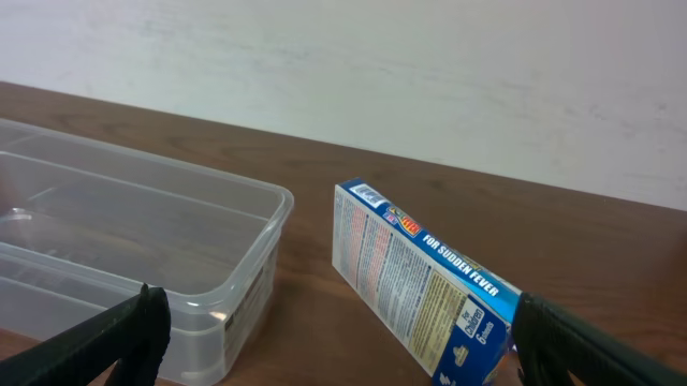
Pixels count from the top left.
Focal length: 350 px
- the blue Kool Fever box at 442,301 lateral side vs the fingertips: right
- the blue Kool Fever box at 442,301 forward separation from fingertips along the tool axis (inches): 4.3
